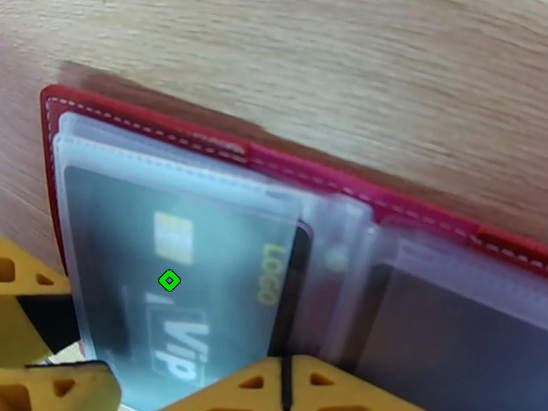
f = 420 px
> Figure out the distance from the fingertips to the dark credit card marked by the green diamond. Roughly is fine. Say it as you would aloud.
Thirty-six millimetres
